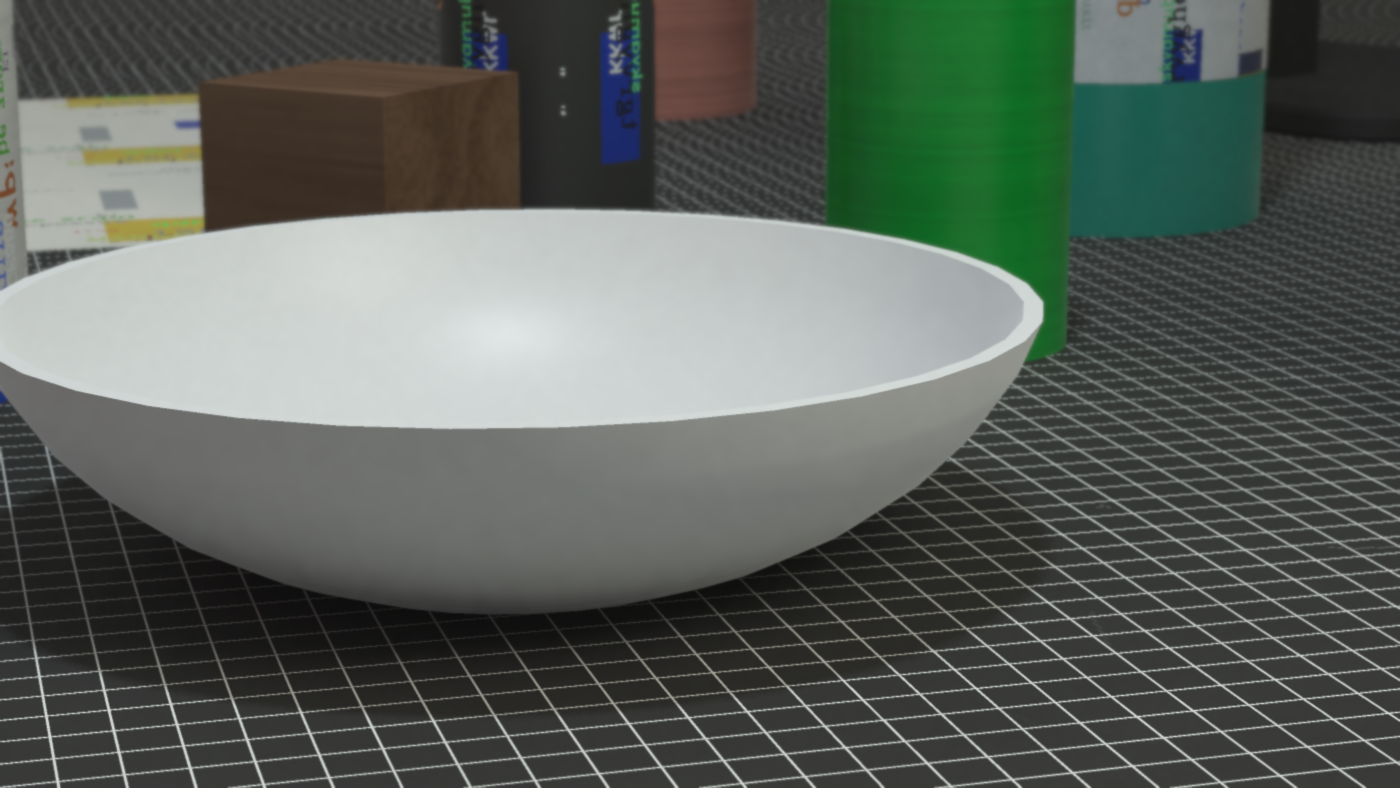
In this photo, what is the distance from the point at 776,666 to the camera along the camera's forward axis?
393 mm

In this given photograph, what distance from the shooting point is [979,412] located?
41.1 centimetres

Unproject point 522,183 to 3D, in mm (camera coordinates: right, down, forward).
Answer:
(-42, -50, 664)

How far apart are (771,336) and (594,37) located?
0.586 ft

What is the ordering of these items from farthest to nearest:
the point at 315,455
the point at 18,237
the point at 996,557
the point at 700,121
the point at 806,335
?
the point at 700,121
the point at 18,237
the point at 806,335
the point at 996,557
the point at 315,455

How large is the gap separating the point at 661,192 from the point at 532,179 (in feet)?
0.428

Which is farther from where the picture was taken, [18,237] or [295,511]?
[18,237]

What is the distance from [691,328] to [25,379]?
0.150 m

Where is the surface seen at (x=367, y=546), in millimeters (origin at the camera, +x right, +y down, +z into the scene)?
(-45, 21, 380)

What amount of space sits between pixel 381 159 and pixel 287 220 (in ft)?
0.101

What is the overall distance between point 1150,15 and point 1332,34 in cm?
51.1

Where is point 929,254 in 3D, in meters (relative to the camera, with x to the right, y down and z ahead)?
(0.040, -0.024, 0.482)

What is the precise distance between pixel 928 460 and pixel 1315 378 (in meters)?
0.185

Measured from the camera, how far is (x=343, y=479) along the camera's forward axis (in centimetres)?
36.8

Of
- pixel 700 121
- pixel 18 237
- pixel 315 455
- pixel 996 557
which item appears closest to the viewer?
pixel 315 455

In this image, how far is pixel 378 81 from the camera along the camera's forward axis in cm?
62.4

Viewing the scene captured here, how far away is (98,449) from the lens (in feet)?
1.274

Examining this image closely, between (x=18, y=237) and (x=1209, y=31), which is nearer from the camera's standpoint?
(x=18, y=237)

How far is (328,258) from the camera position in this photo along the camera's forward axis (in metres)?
0.510

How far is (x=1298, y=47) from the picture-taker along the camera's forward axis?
96.8cm

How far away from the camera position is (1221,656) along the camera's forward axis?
397 mm

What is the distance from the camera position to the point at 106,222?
0.743 m
